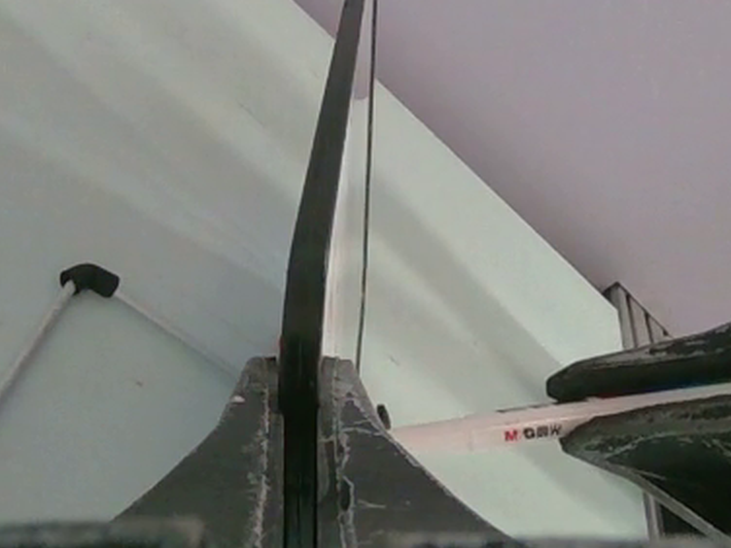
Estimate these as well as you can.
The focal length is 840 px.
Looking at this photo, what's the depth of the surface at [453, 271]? 24.9in
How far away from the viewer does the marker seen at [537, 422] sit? 8.6in
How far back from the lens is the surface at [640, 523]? 22.8in
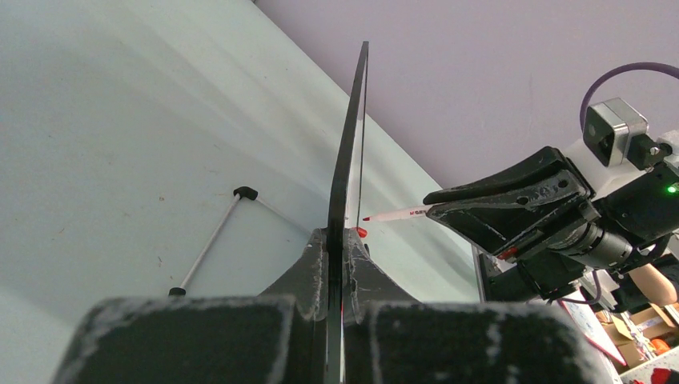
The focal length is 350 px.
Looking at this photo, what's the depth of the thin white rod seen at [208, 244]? 11.4in
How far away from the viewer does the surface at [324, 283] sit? 3.5in
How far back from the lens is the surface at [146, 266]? 9.6in
